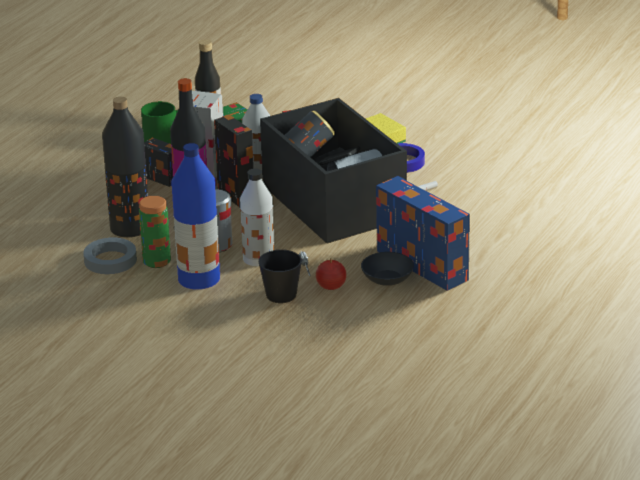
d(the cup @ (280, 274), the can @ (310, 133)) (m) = 0.47
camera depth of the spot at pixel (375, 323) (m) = 4.13
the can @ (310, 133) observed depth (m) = 4.51
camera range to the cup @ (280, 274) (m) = 4.15
